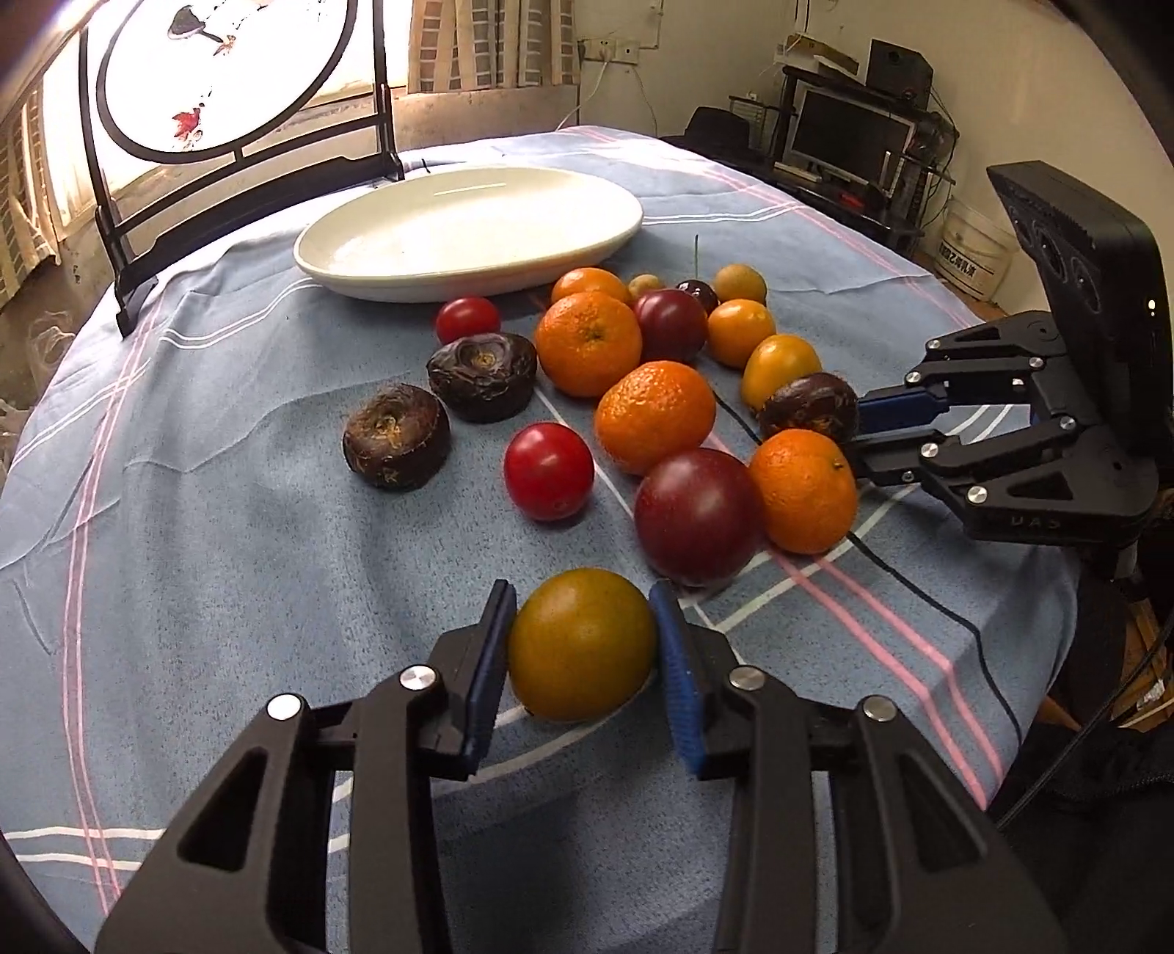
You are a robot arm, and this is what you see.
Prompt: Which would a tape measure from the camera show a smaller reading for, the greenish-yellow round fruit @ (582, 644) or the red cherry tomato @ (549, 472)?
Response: the greenish-yellow round fruit

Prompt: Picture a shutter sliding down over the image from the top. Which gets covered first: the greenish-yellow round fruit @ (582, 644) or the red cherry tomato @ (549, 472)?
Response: the red cherry tomato

